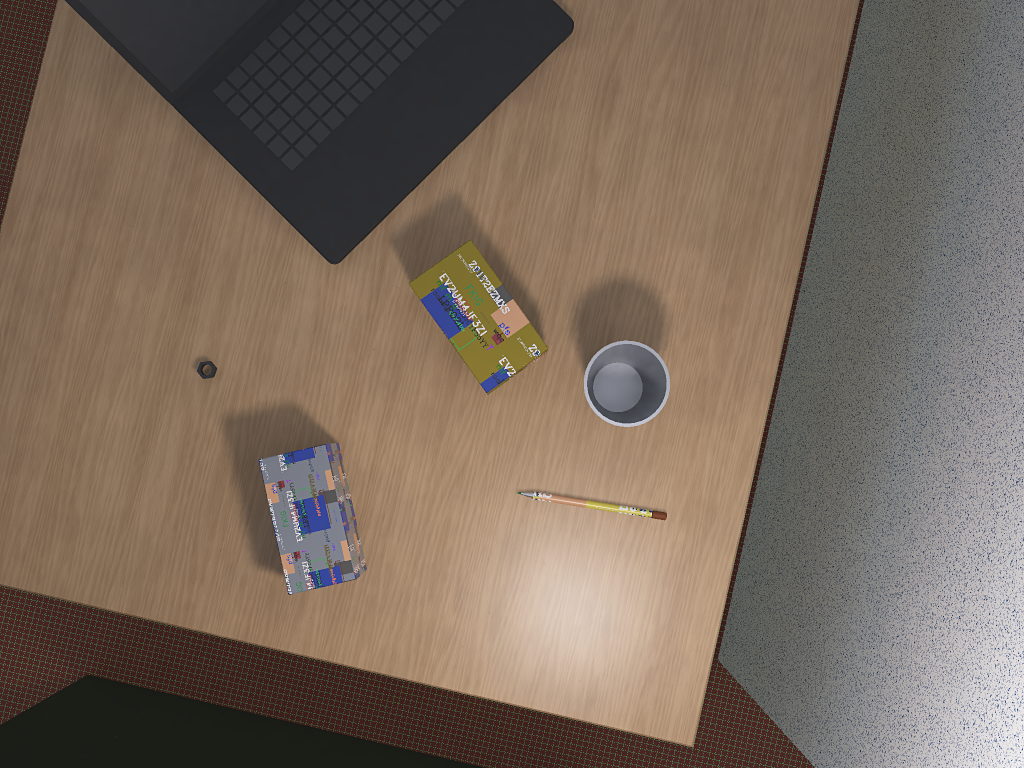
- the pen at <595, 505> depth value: 113.4 cm
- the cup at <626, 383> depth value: 114.3 cm
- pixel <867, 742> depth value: 108.2 cm
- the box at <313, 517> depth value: 106.2 cm
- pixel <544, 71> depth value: 115.9 cm
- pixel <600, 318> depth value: 114.9 cm
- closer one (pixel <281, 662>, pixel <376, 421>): pixel <376, 421>
